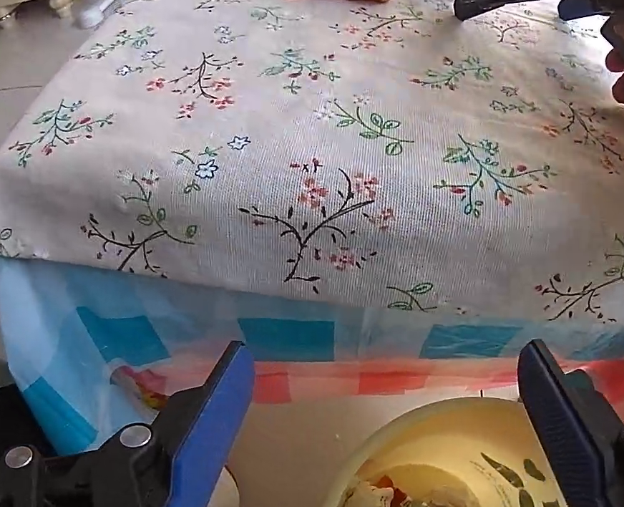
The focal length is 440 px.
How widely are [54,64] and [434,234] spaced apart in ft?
4.12

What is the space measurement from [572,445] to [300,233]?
12.1cm

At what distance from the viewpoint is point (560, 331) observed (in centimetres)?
23.2

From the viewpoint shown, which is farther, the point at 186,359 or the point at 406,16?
the point at 186,359

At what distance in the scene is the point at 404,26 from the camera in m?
0.24

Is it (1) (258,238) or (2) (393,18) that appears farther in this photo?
(2) (393,18)

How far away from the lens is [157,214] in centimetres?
17.2

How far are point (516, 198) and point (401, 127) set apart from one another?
0.193ft

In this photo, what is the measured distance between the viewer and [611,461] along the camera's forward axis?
6.0cm

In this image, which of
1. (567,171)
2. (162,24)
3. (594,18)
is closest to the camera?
(567,171)

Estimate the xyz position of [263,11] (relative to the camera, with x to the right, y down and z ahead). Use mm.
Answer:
(-35, -150, 248)

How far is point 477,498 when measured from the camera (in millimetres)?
423

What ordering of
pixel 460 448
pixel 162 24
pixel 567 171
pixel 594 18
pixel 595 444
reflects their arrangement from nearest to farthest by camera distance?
1. pixel 595 444
2. pixel 567 171
3. pixel 162 24
4. pixel 594 18
5. pixel 460 448

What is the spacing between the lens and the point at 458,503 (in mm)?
420

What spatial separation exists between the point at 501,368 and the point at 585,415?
26.0 centimetres

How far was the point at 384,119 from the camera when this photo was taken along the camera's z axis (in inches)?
7.32

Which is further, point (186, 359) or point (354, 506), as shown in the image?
point (354, 506)

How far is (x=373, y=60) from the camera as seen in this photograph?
21.6cm

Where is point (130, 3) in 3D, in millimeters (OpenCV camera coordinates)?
(-138, -174, 261)

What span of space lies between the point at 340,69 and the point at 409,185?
0.283 feet

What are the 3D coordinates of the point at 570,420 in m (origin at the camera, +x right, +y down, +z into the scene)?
(0.051, 0.035, 0.074)

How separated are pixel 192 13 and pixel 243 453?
1.527 ft

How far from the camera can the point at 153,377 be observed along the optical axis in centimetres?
36.1
